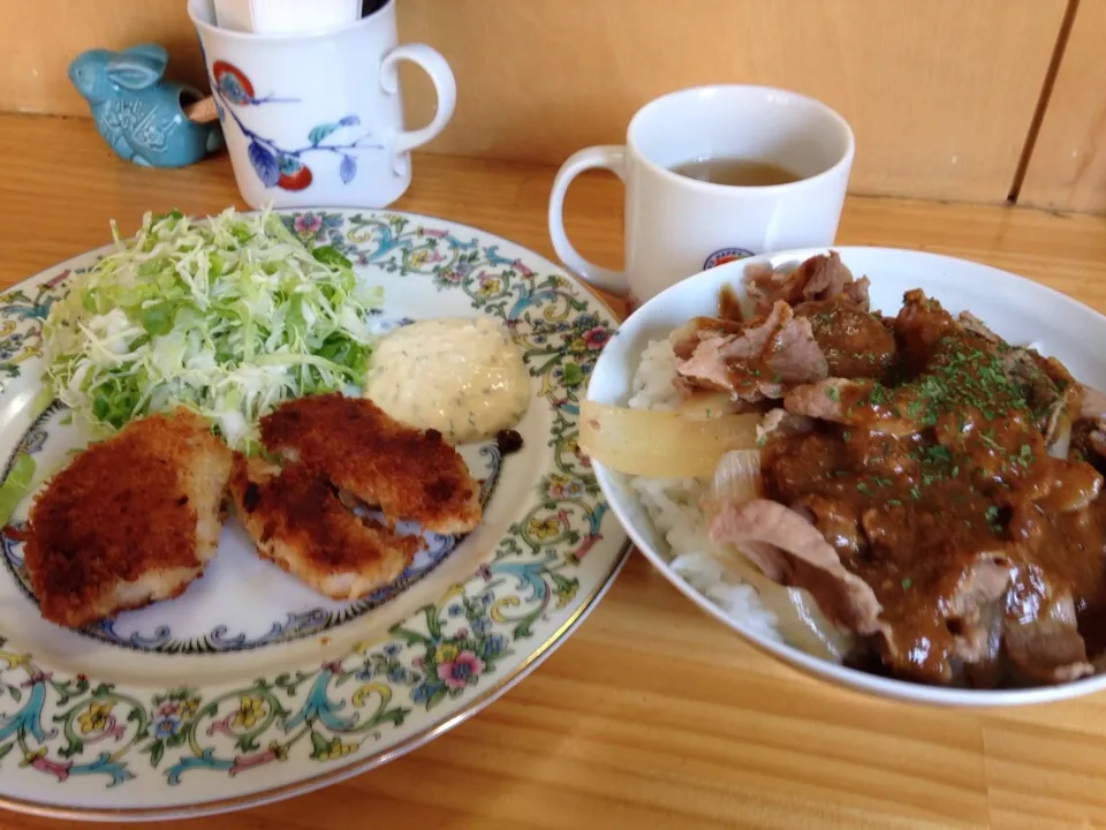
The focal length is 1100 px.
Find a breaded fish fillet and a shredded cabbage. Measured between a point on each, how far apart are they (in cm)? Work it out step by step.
Breaded fish fillet: at (378, 459), depth ~ 37.9 cm
Shredded cabbage: at (209, 324), depth ~ 43.5 cm
Gap in the image plane ~ 9.1 cm
Depth gap = 43.5 - 37.9 = 5.6 cm
Total distance = sqrt(gap in the image plane**2 + depth gap**2) = sqrt(9.1**2 + 5.6**2) = 10.7 cm
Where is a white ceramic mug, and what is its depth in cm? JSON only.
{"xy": [709, 208], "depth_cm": 36.4}
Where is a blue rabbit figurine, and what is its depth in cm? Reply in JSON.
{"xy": [142, 106], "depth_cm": 52.6}
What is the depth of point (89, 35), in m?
0.551
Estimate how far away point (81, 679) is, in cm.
32.4
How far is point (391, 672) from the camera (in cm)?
31.7
